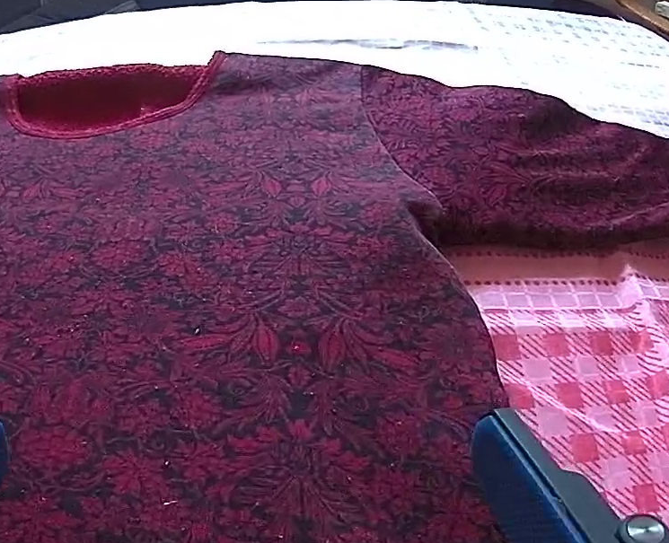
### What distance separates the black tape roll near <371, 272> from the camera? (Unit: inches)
Black tape roll not visible.

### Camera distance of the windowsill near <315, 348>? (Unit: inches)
Windowsill not visible.

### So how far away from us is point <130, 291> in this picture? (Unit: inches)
8.8

